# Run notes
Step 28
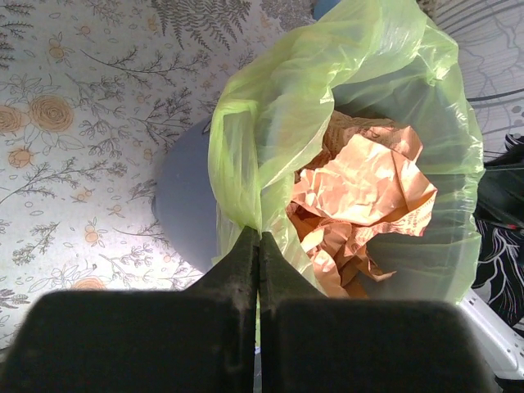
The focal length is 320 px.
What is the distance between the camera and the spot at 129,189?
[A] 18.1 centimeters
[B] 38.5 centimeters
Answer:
B
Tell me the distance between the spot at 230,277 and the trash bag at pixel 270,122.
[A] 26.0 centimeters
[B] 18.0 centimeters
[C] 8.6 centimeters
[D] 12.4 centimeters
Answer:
C
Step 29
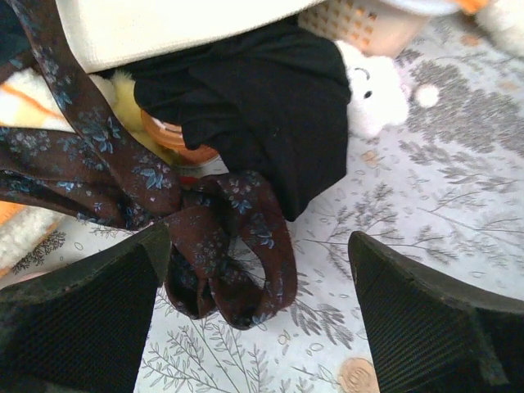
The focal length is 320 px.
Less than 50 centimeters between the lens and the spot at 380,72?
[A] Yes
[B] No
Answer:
A
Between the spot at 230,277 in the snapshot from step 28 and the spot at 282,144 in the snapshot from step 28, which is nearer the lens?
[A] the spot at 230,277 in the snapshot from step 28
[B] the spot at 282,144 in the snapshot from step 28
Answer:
A
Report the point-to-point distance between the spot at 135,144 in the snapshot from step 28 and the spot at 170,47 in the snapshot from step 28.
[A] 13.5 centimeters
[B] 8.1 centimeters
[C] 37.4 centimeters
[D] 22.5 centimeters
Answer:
A
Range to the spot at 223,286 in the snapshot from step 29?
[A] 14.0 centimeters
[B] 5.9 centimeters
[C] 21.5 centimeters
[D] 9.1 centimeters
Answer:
C
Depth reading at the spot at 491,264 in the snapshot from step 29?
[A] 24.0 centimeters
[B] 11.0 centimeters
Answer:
A
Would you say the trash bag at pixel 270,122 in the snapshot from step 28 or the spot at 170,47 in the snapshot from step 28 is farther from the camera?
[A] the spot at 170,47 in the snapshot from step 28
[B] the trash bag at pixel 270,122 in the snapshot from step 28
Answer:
A
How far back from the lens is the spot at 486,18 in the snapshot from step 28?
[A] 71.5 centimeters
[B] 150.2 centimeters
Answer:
A
